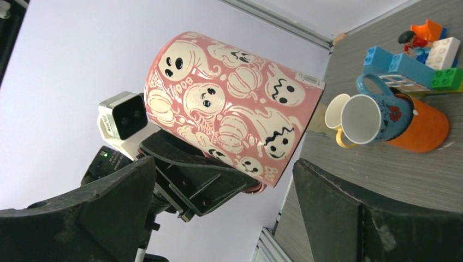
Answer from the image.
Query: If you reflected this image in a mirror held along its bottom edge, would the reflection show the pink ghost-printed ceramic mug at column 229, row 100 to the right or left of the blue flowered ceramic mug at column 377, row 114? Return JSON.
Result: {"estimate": "left"}
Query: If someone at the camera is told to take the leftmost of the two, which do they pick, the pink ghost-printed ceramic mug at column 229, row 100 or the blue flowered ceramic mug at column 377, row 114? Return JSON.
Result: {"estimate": "the pink ghost-printed ceramic mug"}
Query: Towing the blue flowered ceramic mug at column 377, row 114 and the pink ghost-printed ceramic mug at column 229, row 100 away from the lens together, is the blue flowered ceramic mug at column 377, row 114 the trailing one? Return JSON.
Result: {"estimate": "no"}
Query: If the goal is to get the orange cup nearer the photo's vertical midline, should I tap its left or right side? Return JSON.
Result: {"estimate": "right"}
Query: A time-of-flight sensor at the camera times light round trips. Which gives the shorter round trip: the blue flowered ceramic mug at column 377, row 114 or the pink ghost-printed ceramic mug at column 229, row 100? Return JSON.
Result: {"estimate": "the pink ghost-printed ceramic mug"}
